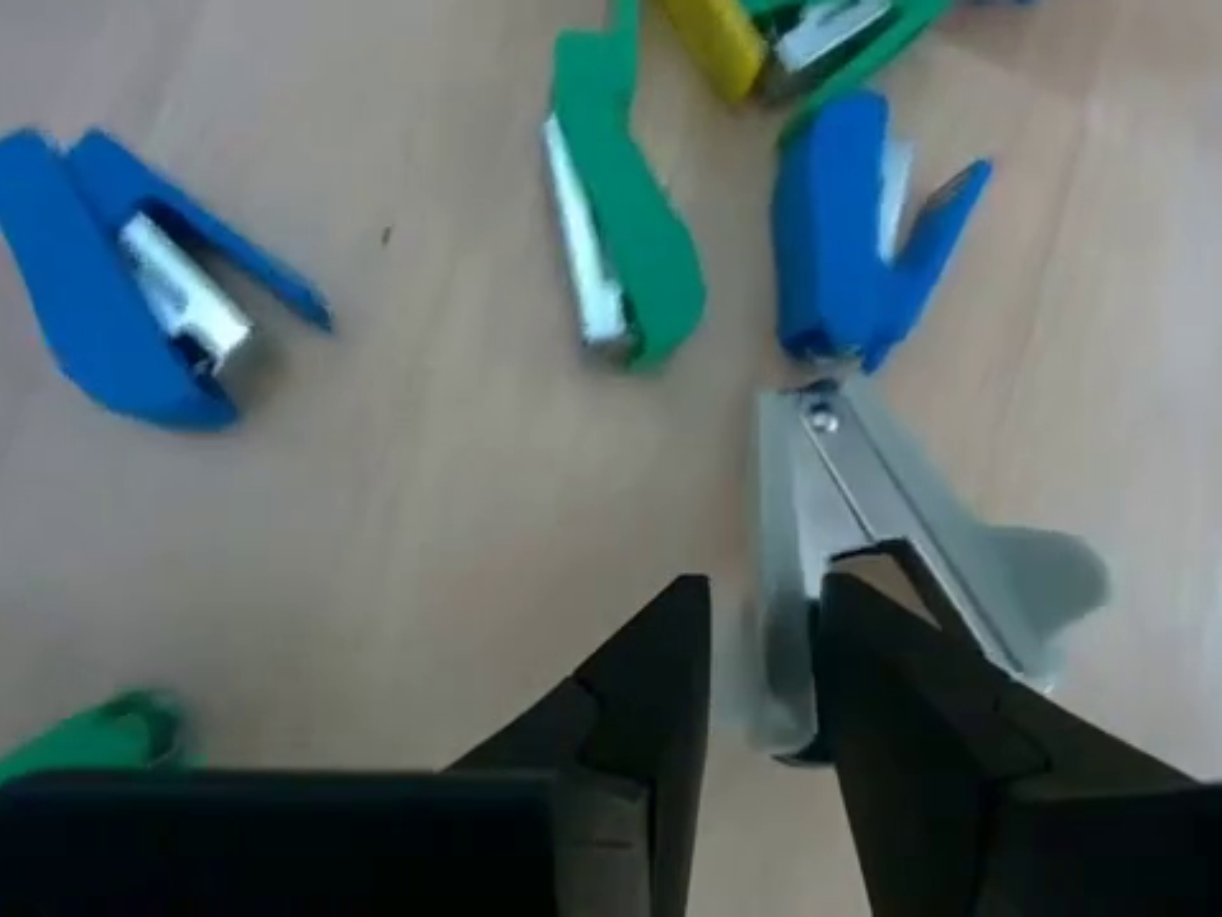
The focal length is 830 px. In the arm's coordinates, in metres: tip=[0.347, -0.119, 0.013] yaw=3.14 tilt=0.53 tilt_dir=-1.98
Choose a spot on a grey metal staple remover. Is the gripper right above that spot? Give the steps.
Grey metal staple remover: at (894, 541)
Going straight down, the gripper lands at: (755, 610)
Error right in the picture ≈ 0.021 m
Error up in the picture ≈ 0.009 m
Picture right, in the arm's axes = (cos(yaw), sin(yaw)) = (cos(3.14), sin(3.14)) = (-1.000, 0.002)
Picture up, in the arm's axes = (-sin(yaw), cos(yaw)) = (-0.002, -1.000)
Move = error right · picture right + error up · picture up = 0.021 · (-1.000, 0.002) + 0.009 · (-0.002, -1.000) = (-0.021, -0.009) m
Target = tip + move = (0.347, -0.119) + (-0.021, -0.009) = (0.326, -0.128) m
Distance to move = √((-0.021)² + (-0.009)²) = 0.023 m
Lined up (within 0.02 m)? 0.023 ≥ 0.02, so no
